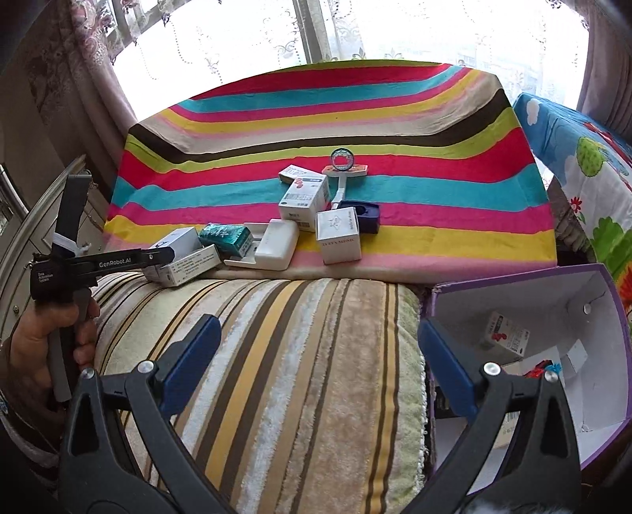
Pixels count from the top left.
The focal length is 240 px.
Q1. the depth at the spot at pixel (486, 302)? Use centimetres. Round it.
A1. 23 centimetres

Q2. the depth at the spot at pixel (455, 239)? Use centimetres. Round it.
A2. 25 centimetres

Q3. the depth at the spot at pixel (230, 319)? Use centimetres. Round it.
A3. 17 centimetres

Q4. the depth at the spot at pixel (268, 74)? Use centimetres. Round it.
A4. 59 centimetres

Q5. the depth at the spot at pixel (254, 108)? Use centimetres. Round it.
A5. 60 centimetres

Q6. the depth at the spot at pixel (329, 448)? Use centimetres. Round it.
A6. 9 centimetres

